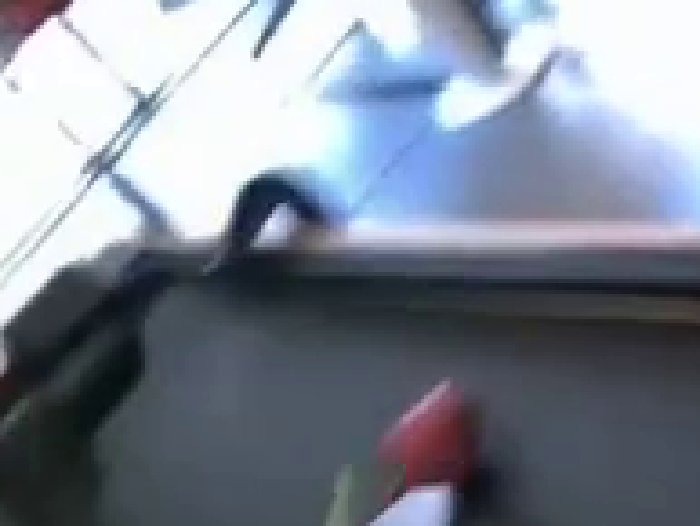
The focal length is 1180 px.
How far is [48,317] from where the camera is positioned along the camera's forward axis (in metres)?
0.326

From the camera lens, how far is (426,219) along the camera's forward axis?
2.576m

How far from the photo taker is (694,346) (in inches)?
17.44

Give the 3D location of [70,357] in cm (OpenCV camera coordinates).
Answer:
(-7.2, 2.5, 32.5)

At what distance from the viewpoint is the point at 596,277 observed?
493mm

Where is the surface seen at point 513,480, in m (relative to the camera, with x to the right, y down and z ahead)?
(0.065, 0.086, 0.457)

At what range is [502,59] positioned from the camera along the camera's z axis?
284.4cm

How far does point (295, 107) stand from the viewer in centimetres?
358.2

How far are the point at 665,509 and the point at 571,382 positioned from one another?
91 mm

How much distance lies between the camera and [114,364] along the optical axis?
1.124 ft

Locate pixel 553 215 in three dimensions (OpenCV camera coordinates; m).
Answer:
(0.398, -0.091, 2.267)

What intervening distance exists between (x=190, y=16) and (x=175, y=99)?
26.0 cm

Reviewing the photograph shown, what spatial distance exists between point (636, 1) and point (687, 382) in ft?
7.781

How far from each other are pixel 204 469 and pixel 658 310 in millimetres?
260

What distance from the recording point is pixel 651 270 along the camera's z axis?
46.9cm

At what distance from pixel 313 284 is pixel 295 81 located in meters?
3.103

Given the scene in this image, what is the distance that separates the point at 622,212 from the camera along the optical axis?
211.7 centimetres
